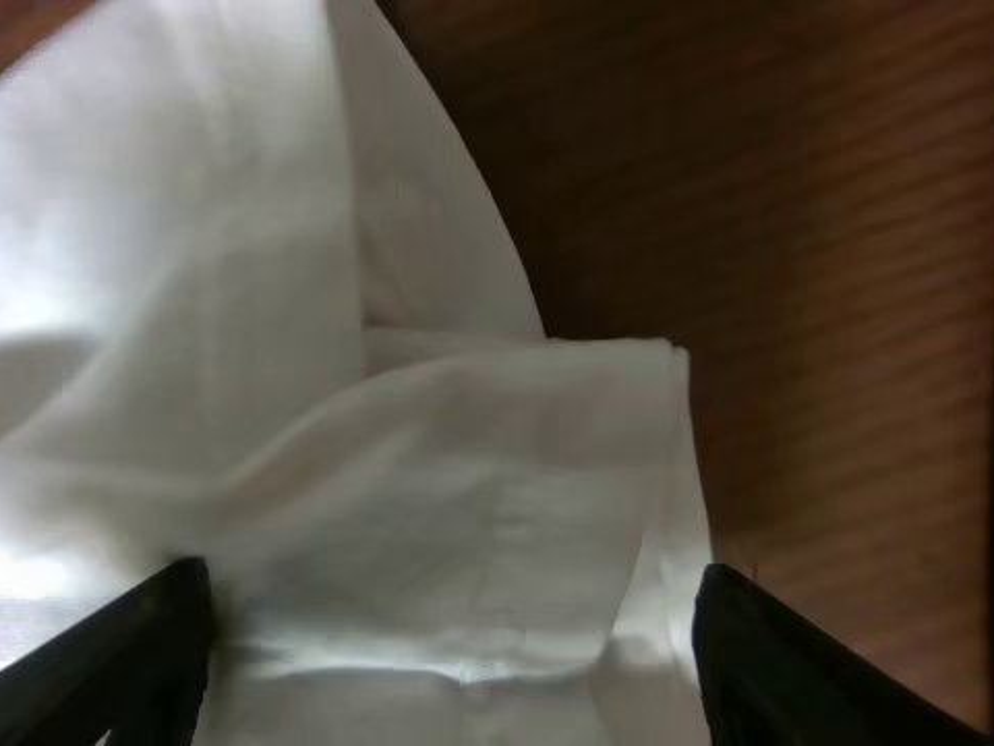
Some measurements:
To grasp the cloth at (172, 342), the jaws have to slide left.
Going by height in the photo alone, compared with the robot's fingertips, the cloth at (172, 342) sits higher.
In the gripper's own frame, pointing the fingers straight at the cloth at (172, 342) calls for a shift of 0.039 m to the left and 0.035 m up.
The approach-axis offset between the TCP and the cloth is 0.015 m.
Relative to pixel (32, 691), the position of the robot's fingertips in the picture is higher.
